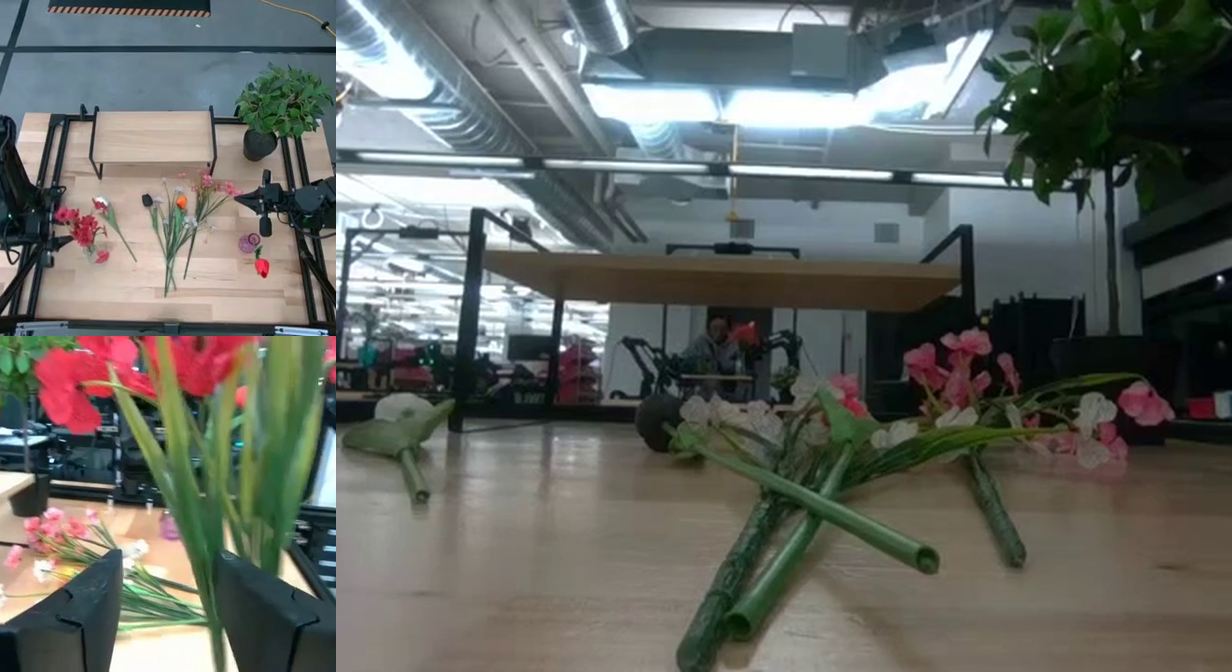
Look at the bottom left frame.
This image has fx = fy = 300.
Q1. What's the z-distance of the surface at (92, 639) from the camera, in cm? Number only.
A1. 5.8

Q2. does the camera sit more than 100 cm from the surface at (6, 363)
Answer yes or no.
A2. No.

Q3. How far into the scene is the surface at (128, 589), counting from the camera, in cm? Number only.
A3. 43.1

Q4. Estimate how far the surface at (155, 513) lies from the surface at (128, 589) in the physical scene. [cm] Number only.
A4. 36.6

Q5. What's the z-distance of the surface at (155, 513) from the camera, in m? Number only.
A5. 0.783

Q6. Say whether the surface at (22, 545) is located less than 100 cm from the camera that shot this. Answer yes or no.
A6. Yes.

